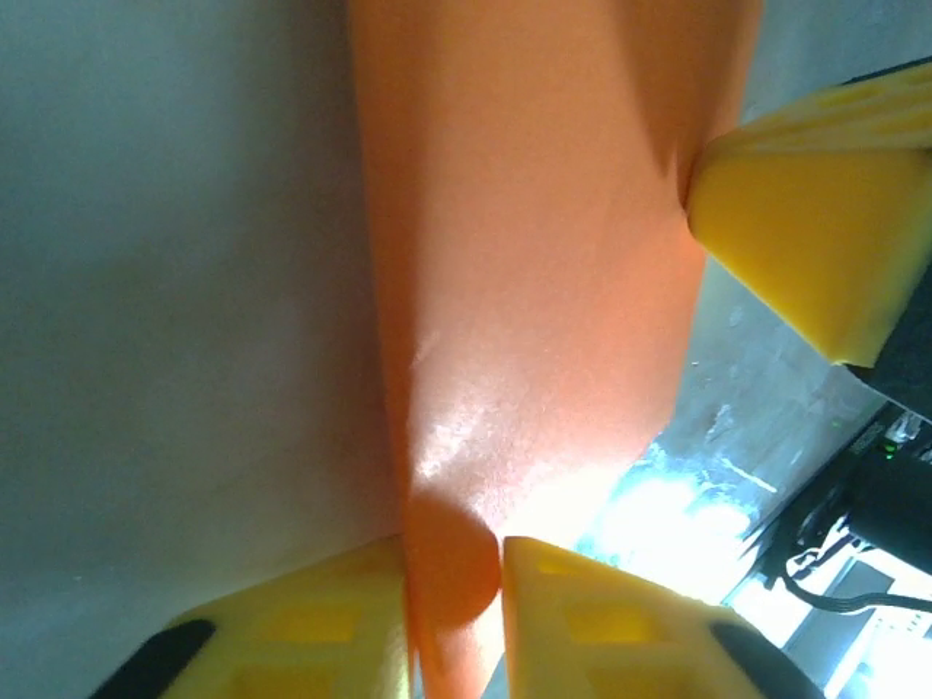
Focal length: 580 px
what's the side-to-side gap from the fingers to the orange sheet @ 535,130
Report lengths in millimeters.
Something like 10 mm right.
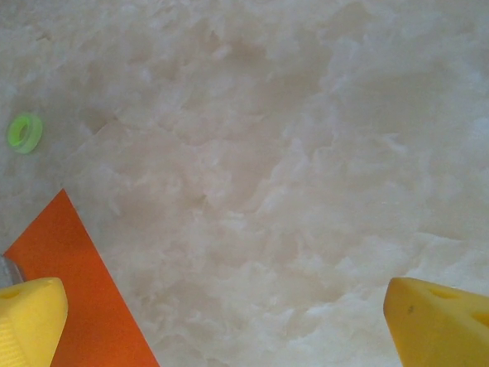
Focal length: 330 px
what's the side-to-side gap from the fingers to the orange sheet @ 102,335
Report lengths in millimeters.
Something like 102 mm left.
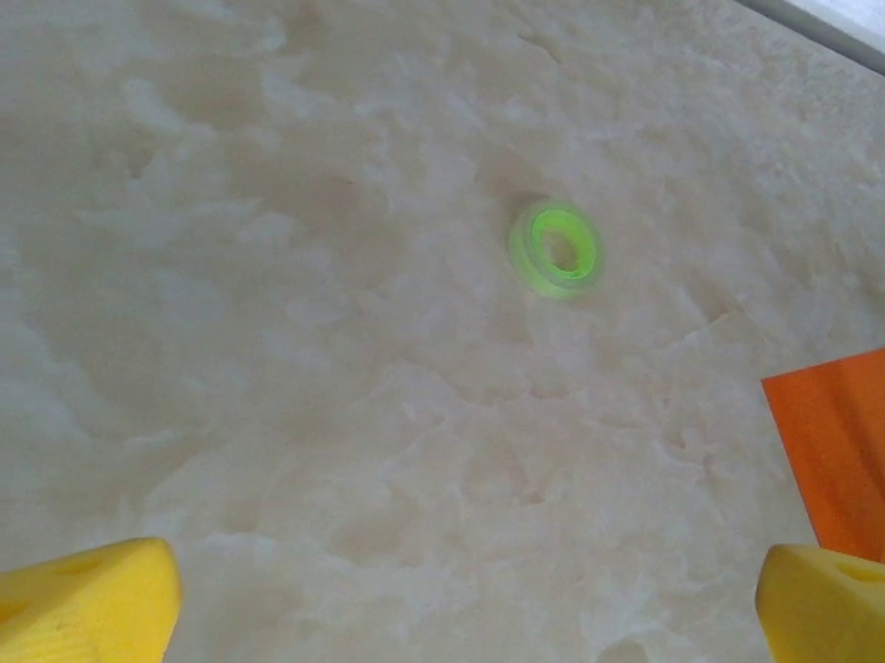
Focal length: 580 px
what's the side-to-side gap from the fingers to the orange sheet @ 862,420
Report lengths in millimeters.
Something like 237 mm right.
